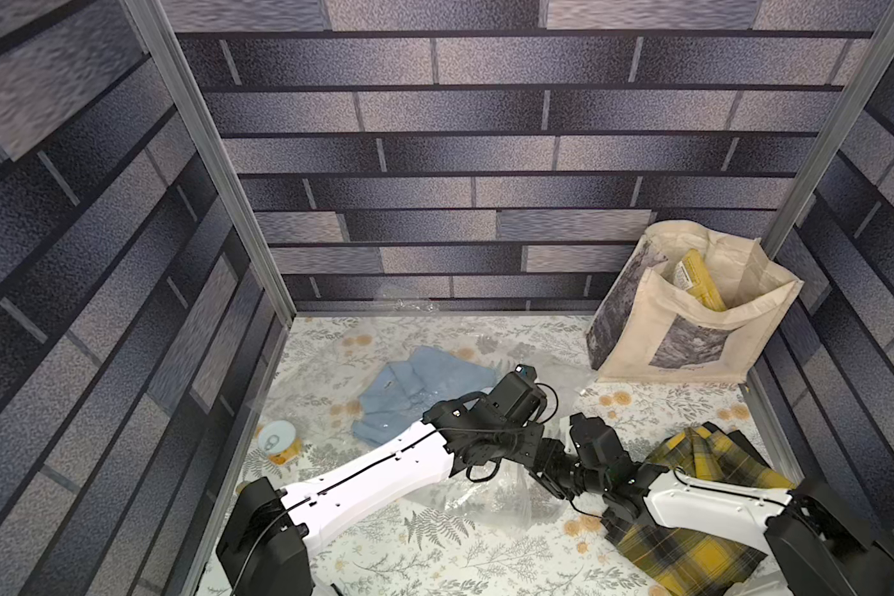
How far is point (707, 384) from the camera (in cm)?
109.2
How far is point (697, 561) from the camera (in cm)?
79.9
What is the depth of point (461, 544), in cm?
86.1
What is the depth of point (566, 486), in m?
0.77
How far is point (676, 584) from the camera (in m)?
0.79
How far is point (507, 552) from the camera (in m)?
0.85
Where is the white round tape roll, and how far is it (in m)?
(276, 437), 0.934 m
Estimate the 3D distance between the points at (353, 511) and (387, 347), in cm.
73.1
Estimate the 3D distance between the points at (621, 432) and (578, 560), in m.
0.29
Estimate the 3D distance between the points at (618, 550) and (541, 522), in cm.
14.6
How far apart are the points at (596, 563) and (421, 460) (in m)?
0.50
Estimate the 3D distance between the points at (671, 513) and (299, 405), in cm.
80.9
